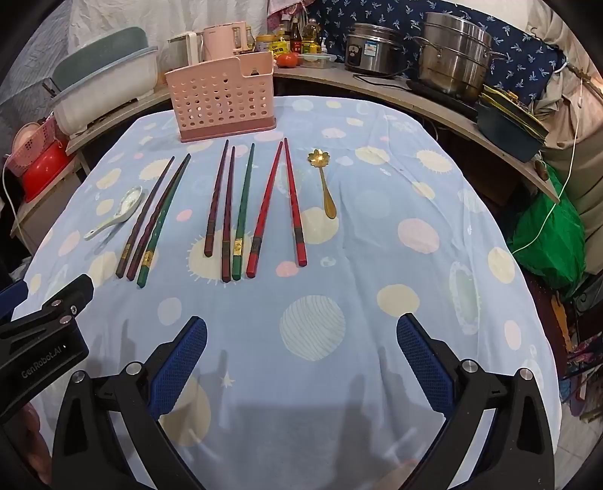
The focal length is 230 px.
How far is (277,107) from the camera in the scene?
0.427 metres

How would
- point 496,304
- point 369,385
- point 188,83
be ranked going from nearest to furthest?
1. point 369,385
2. point 496,304
3. point 188,83

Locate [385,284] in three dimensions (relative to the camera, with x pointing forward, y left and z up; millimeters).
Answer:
(186, -69, -25)

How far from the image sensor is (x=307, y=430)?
117 millimetres

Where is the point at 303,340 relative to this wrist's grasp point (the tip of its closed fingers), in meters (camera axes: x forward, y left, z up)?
(0.027, 0.001, -0.024)

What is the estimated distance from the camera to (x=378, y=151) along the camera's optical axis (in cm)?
31.8

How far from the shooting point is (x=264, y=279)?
0.191 metres

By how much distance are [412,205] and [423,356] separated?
0.673 ft

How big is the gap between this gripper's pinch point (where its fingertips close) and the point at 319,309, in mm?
45

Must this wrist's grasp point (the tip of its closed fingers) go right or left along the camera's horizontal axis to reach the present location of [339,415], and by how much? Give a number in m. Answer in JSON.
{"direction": "right", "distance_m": 0.022}

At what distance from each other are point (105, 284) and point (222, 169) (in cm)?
20.9

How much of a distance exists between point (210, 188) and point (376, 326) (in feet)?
0.793

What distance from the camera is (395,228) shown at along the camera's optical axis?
22.5 cm

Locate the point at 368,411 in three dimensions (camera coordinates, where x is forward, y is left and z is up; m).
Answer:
(0.123, -0.042, -0.103)

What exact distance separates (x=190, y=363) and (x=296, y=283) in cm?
11.3

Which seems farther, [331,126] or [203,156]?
[331,126]

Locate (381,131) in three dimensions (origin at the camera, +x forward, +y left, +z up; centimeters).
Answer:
(36.9, -14.3, 22.2)

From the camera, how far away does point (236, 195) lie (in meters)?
0.258

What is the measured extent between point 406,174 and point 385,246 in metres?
0.138

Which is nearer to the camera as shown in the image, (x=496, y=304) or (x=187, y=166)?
(x=496, y=304)

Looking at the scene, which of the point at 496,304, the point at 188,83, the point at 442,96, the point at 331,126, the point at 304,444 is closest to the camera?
the point at 304,444

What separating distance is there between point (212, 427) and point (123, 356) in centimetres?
9.5

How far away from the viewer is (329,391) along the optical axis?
0.133 metres

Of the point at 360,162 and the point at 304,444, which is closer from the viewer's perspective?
the point at 304,444

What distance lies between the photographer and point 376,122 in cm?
40.0

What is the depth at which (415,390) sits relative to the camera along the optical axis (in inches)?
5.08

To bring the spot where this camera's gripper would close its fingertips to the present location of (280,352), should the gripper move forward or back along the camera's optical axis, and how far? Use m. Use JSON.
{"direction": "forward", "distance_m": 0.022}
